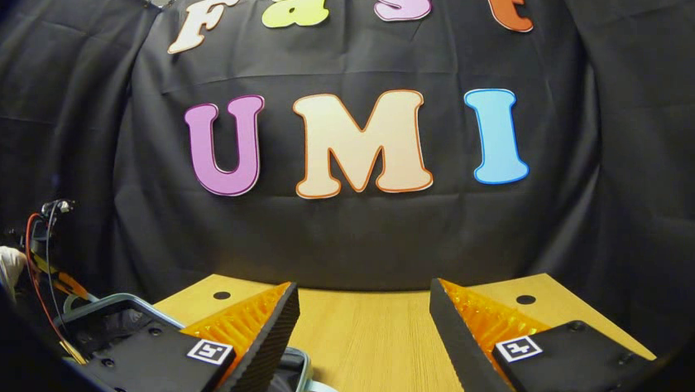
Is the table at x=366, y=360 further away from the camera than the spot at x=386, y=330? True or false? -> False
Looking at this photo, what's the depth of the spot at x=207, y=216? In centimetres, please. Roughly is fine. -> 76 centimetres
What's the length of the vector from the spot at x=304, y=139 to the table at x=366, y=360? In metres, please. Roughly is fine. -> 0.64 metres
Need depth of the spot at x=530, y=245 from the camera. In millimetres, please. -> 685 millimetres
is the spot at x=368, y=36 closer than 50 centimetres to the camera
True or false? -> False
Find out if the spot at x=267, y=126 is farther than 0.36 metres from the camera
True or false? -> True
